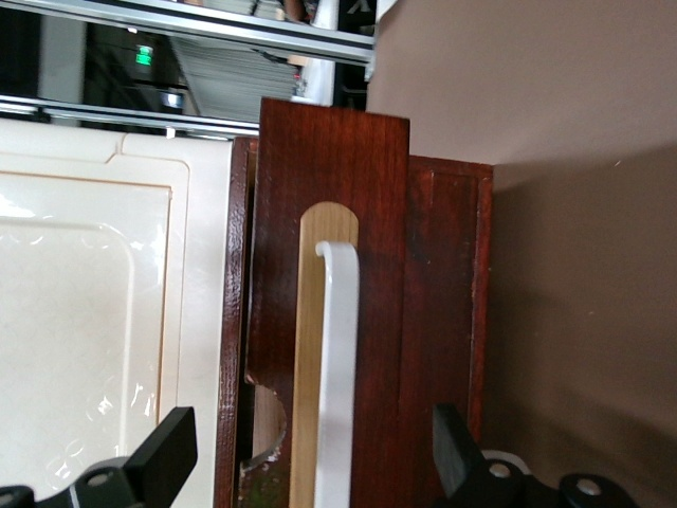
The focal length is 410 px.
Prompt: Depth reading at the surface at x=153, y=330 (millimetres)? A rough figure will do. Answer in JSON.
Response: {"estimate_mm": 288}

Prompt: Quick check: how far is the surface at x=153, y=330 from the surface at x=552, y=170 (millimetres)? A rough figure will do. Answer in JSON.
Response: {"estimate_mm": 289}

Prompt: So which is further, the surface at x=369, y=456 or the surface at x=133, y=365? Answer in JSON.
Response: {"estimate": "surface at x=133, y=365"}

